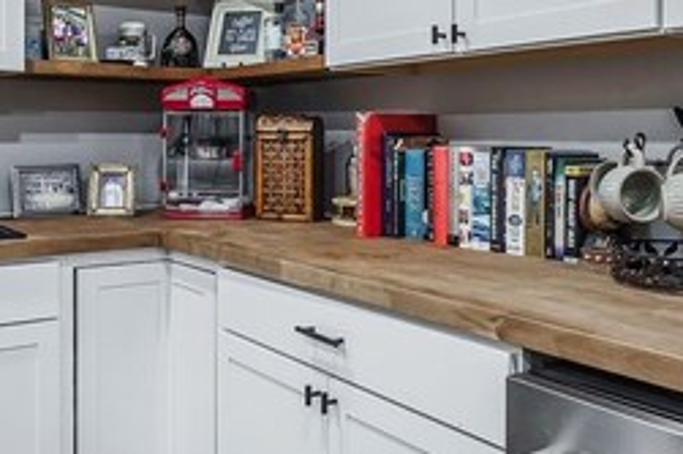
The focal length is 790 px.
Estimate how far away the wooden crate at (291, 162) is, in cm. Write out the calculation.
Edges: (287, 114), (287, 221)
True span ~ 34.6 cm
Apparent span = 221 - 114 = 107 px
Distance = focal length * true span / apparent span = 790 * 34.6 / 107 = 255.5 cm
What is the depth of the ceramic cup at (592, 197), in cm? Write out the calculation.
Edges: (602, 160), (602, 231)
True span ~ 15.2 cm
Apparent span = 231 - 160 = 71 px
Distance = focal length * true span / apparent span = 790 * 15.2 / 71 = 169.1 cm
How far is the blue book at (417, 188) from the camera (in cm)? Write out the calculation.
Edges: (416, 147), (415, 240)
True span ~ 25.4 cm
Apparent span = sqrt((416 - 415)**2 + (240 - 147)**2) = 93 px
Distance = focal length * true span / apparent span = 790 * 25.4 / 93 = 215.8 cm
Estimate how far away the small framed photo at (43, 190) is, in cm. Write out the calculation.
Edges: (10, 190), (83, 190)
True span ~ 25.4 cm
Apparent span = 83 - 10 = 73 px
Distance = focal length * true span / apparent span = 790 * 25.4 / 73 = 274.9 cm
